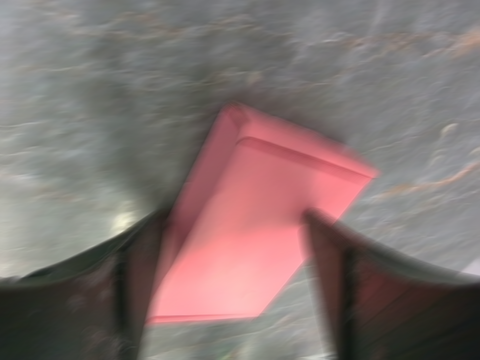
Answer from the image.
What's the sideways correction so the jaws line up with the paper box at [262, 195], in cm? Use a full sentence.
Centering the tool tip on the paper box at [262, 195] calls for a sideways translation of 1.3 centimeters to the right.
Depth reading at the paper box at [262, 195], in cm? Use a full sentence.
The distance from the camera to the paper box at [262, 195] is 13.1 centimeters.
